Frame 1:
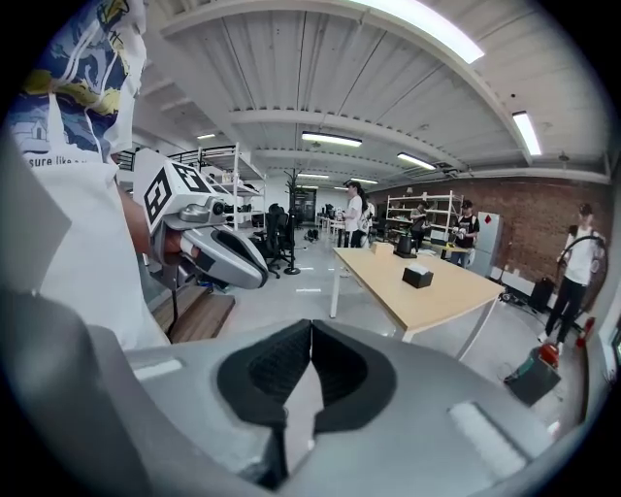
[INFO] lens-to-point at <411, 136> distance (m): 2.3
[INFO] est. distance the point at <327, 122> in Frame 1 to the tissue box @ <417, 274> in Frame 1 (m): 2.8
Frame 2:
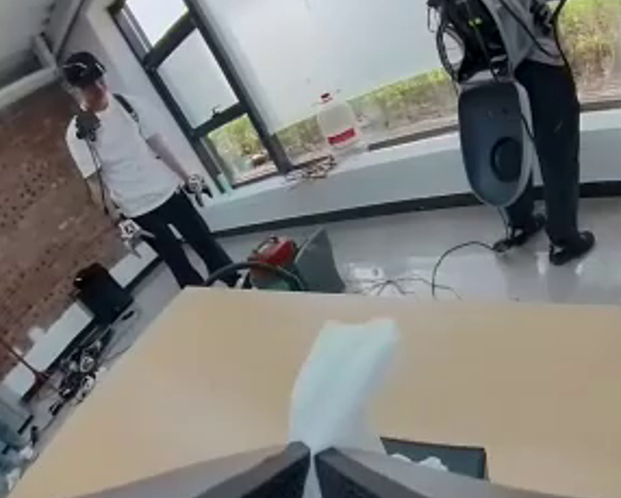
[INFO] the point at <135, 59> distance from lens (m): 2.8
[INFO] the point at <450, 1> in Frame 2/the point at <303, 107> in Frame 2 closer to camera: point at <450, 1> in Frame 2
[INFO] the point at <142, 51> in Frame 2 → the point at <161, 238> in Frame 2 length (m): 2.1
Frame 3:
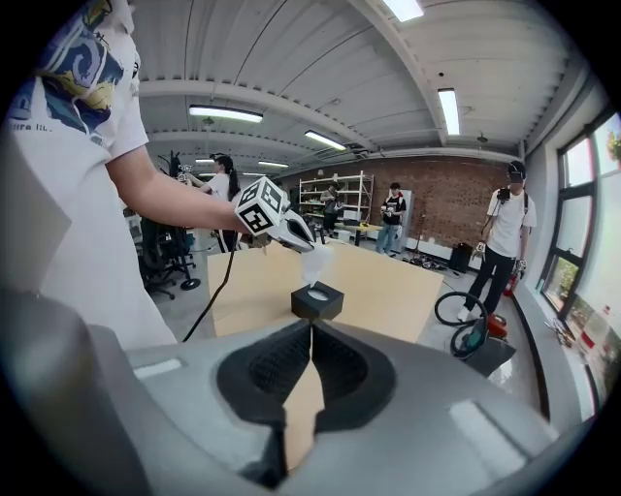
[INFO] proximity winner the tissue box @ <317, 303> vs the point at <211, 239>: tissue box @ <317, 303>
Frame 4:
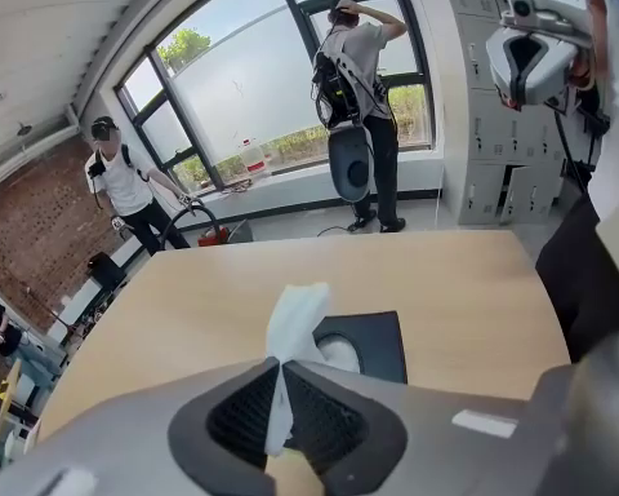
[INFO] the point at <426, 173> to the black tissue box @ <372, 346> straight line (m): 1.9
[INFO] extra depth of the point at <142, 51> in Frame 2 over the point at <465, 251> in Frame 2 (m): 1.1
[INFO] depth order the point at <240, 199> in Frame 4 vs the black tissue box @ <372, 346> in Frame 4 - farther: point at <240, 199> in Frame 4
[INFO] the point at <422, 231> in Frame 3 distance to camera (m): 3.2
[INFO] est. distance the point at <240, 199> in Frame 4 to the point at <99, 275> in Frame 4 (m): 2.5
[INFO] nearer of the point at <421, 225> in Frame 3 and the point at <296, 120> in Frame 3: point at <296, 120> in Frame 3
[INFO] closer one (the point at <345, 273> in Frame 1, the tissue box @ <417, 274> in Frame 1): tissue box @ <417, 274> in Frame 1
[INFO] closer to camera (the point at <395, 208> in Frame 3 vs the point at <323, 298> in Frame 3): point at <323, 298> in Frame 3
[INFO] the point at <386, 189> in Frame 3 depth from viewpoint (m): 3.7
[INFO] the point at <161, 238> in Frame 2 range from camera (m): 1.9
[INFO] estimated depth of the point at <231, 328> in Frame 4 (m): 0.3
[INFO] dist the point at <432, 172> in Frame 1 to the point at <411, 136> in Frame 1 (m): 1.9
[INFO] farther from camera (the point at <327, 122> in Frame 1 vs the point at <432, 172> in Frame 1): point at <432, 172> in Frame 1
